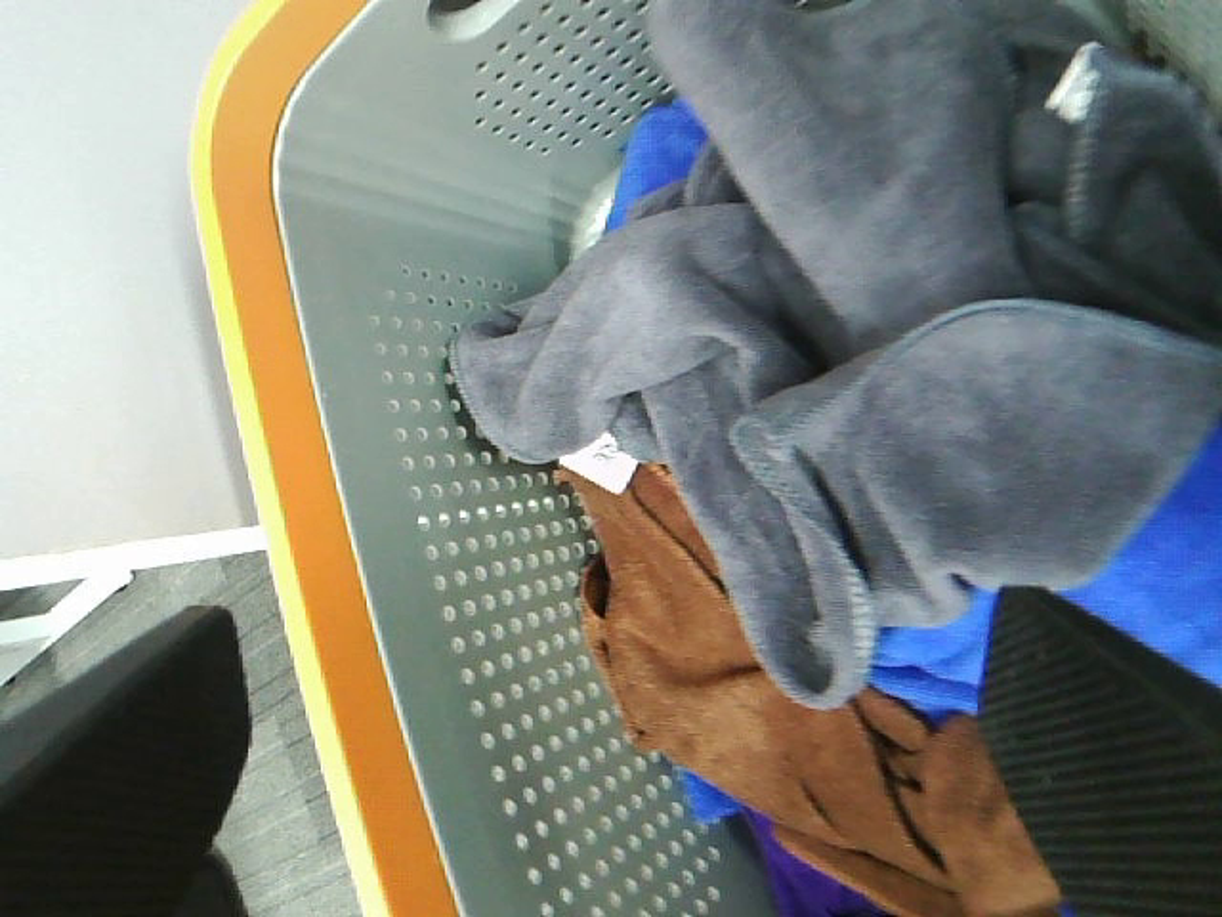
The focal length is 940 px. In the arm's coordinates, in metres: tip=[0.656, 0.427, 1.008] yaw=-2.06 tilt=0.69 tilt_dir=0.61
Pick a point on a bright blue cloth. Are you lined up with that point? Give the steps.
Bright blue cloth: pixel (1146, 593)
Going straight down, the gripper lands at: (972, 502)
Error right in the picture ≈ 0.041 m
Error up in the picture ≈ -0.024 m
Picture right, in the arm's axes = (cos(yaw), sin(yaw)) = (cos(-2.06), sin(-2.06)) = (-0.470, -0.883)
Picture up, in the arm's axes = (-sin(yaw), cos(yaw)) = (0.883, -0.470)
Move = error right × picture right + error up × picture up = 0.041 × (-0.470, -0.883) + (-0.024) × (0.883, -0.470) = (-0.040, -0.025) m
Target = tip + move = (0.656, 0.427) + (-0.040, -0.025) = (0.616, 0.402) m
Length of the move = √((-0.040)² + (-0.025)²) = 0.047 m
Lined up (within 0.02 m)? 0.047 ≥ 0.02, so no
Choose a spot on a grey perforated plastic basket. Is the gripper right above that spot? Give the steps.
Grey perforated plastic basket: pixel (440, 574)
Going straight down, the gripper lands at: (972, 502)
Error right in the picture ≈ -0.153 m
Error up in the picture ≈ -0.035 m
Picture right, in the arm's axes = (cos(yaw), sin(yaw)) = (cos(-2.06), sin(-2.06)) = (-0.470, -0.883)
Picture up, in the arm's axes = (-sin(yaw), cos(yaw)) = (0.883, -0.470)
Move = error right × picture right + error up × picture up = -0.153 × (-0.470, -0.883) + (-0.035) × (0.883, -0.470) = (0.041, 0.152) m
Target = tip + move = (0.656, 0.427) + (0.041, 0.152) = (0.697, 0.579) m
Length of the move = √(0.041² + 0.152²) = 0.157 m
Lined up (within 0.02 m)? 0.157 ≥ 0.02, so no
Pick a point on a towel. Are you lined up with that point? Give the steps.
Towel: pixel (898, 342)
Going straight down, the gripper lands at: (972, 502)
Error right in the picture ≈ -0.014 m
Error up in the picture ≈ 0.043 m
Picture right, in the arm's axes = (cos(yaw), sin(yaw)) = (cos(-2.06), sin(-2.06)) = (-0.470, -0.883)
Picture up, in the arm's axes = (-sin(yaw), cos(yaw)) = (0.883, -0.470)
Move = error right × picture right + error up × picture up = -0.014 × (-0.470, -0.883) + 0.043 × (0.883, -0.470) = (0.045, -0.008) m
Target = tip + move = (0.656, 0.427) + (0.045, -0.008) = (0.701, 0.419) m
Length of the move = √(0.045² + (-0.008)²) = 0.046 m
Lined up (within 0.02 m)? 0.046 ≥ 0.02, so no
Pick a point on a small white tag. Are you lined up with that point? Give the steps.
Small white tag: pixel (608, 461)
Going straight down, the gripper lands at: (972, 502)
Error right in the picture ≈ -0.125 m
Error up in the picture ≈ 0.000 m
Picture right, in the arm's axes = (cos(yaw), sin(yaw)) = (cos(-2.06), sin(-2.06)) = (-0.470, -0.883)
Picture up, in the arm's axes = (-sin(yaw), cos(yaw)) = (0.883, -0.470)
Move = error right × picture right + error up × picture up = -0.125 × (-0.470, -0.883) + 0.000 × (0.883, -0.470) = (0.059, 0.110) m
Target = tip + move = (0.656, 0.427) + (0.059, 0.110) = (0.715, 0.537) m
Length of the move = √(0.059² + 0.110²) = 0.125 m
Lined up (within 0.02 m)? 0.125 ≥ 0.02, so no
